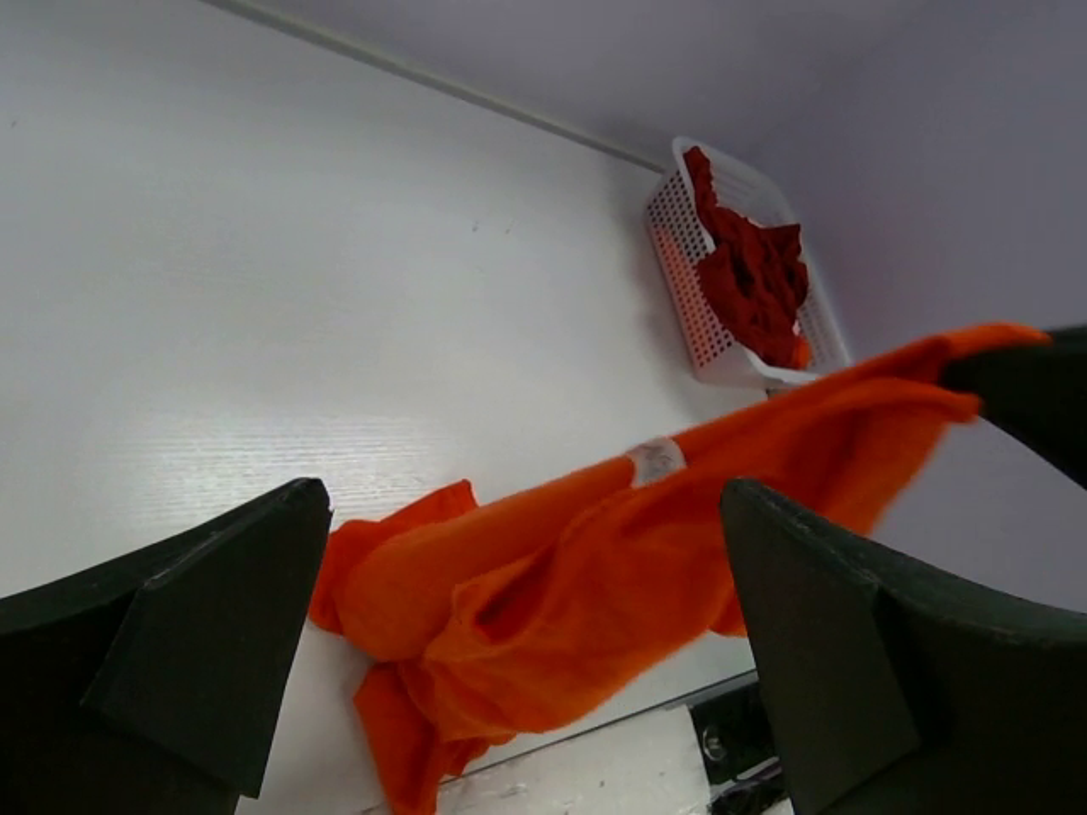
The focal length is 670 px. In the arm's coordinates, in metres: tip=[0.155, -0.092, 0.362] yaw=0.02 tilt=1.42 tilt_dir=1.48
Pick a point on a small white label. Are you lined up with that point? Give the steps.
Small white label: pixel (654, 459)
Spot straight below the gripper: (200, 672)
Error right in the image ≈ 0.086 m
Error up in the image ≈ 0.046 m
Image right, in the arm's axes = (cos(yaw), sin(yaw)) = (cos(0.02), sin(0.02)) = (1.000, 0.020)
Image up, in the arm's axes = (-sin(yaw), cos(yaw)) = (-0.020, 1.000)
Move = error right × image right + error up × image up = 0.086 × (1.000, 0.020) + 0.046 × (-0.020, 1.000) = (0.085, 0.048) m
Target = tip + move = (0.155, -0.092) + (0.085, 0.048) = (0.240, -0.044) m
Distance to move = √(0.085² + 0.048²) = 0.098 m
Lined up (within 0.02 m)? 0.098 ≥ 0.02, so no
